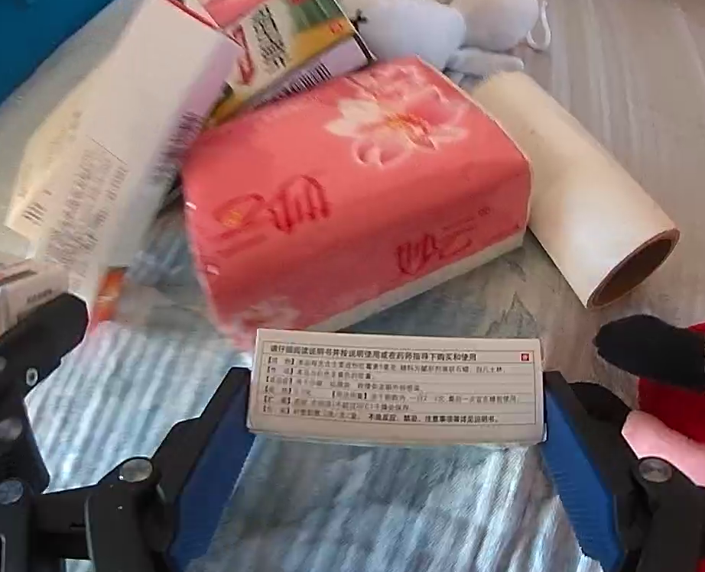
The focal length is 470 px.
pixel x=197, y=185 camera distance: 0.158 meters
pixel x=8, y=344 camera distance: 0.105 meters
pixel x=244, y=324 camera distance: 0.148 meters
